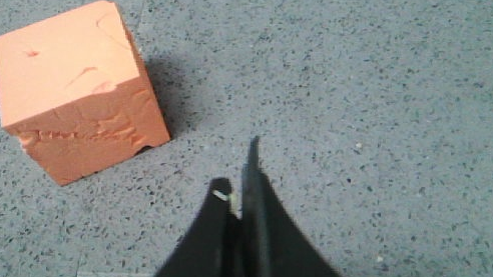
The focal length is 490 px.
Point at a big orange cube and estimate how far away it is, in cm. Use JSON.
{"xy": [77, 101], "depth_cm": 22.0}
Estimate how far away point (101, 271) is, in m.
0.23
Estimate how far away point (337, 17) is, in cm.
30.8
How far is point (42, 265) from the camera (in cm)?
23.7
